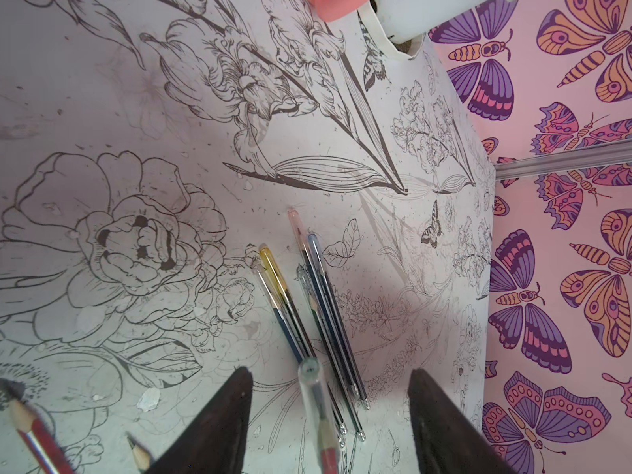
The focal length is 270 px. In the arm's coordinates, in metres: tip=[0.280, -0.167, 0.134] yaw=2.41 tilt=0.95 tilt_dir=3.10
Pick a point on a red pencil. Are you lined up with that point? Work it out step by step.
Red pencil: pixel (36, 437)
Spot straight below the gripper: (197, 322)
Error right in the image ≈ -0.071 m
Error up in the image ≈ -0.037 m
Image right, in the arm's axes = (cos(yaw), sin(yaw)) = (cos(2.41), sin(2.41)) = (-0.744, 0.668)
Image up, in the arm's axes = (-sin(yaw), cos(yaw)) = (-0.668, -0.744)
Move = error right × image right + error up × image up = -0.071 × (-0.744, 0.668) + (-0.037) × (-0.668, -0.744) = (0.078, -0.020) m
Target = tip + move = (0.280, -0.167) + (0.078, -0.020) = (0.358, -0.187) m
Length of the move = √(0.078² + (-0.020)²) = 0.081 m
Lined up (within 0.02 m)? 0.081 ≥ 0.02, so no
